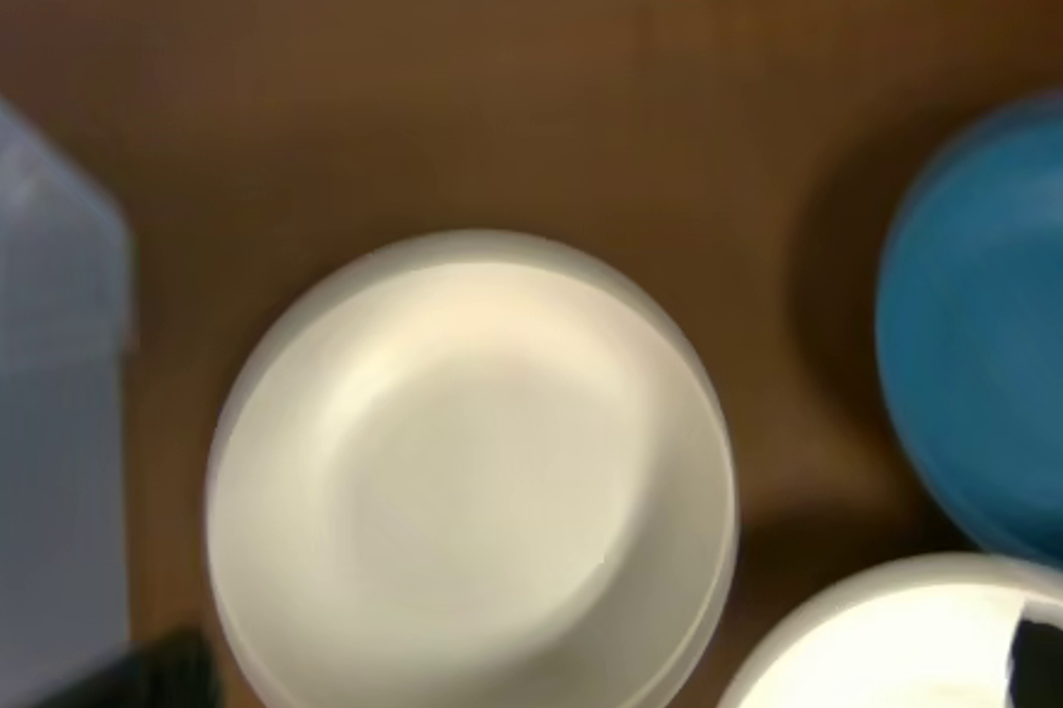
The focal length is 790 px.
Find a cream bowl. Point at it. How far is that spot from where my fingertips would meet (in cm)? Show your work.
Where the fingertips would meet: at (595, 664), depth: about 9.5 cm
Cream bowl: at (474, 506), depth: about 34.5 cm
Forward = object depth - fingertip depth = 34.5 - 9.5 = 25.0 cm
Right of the fingertips: about -5.4 cm
Down from the fingertips: about 2.2 cm
Straight-line distance = sqrt(forward^2 + right^2 + down^2) = sqrt(25.0^2 + (-5.4)^2 + 2.2^2) = 25.7 cm
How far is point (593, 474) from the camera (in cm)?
34.6
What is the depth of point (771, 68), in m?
0.391
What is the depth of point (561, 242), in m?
0.373
